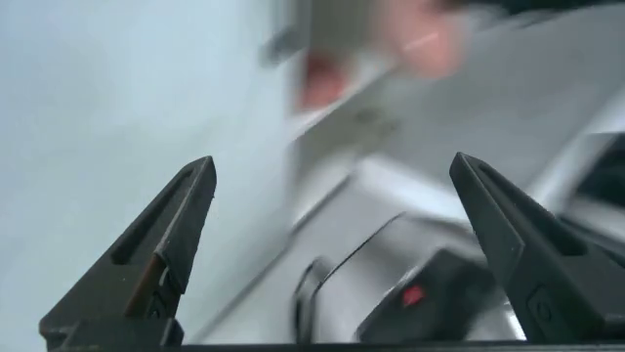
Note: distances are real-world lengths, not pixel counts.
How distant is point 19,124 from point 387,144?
2.648ft

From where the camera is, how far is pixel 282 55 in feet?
1.088

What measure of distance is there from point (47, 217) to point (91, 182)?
0.036 m

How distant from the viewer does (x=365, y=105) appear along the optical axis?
844 millimetres

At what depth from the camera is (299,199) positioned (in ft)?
2.540

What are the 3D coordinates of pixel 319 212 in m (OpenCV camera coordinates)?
(0.022, 0.091, 0.905)

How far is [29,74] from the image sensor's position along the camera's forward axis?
0.557 ft

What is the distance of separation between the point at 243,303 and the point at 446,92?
0.656m

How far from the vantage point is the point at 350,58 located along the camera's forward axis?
0.664 m

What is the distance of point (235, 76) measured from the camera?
293mm

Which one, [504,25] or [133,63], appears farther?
[504,25]

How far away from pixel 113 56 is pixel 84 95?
3.0cm

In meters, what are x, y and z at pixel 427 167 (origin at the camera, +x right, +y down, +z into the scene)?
(0.312, -0.034, 0.869)

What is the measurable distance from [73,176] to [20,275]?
0.282 feet

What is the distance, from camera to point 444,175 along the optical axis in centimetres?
85.1

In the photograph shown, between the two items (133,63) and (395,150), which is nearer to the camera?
(133,63)

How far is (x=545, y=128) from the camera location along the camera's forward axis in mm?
643

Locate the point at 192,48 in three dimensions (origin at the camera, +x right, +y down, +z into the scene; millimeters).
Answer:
(-90, -99, 241)

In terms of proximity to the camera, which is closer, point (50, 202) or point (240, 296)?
point (50, 202)

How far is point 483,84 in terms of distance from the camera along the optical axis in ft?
2.130

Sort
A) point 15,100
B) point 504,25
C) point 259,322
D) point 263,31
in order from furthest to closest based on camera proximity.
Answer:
point 259,322
point 504,25
point 263,31
point 15,100

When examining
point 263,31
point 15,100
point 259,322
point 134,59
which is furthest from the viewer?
point 259,322

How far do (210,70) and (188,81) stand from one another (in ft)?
0.073
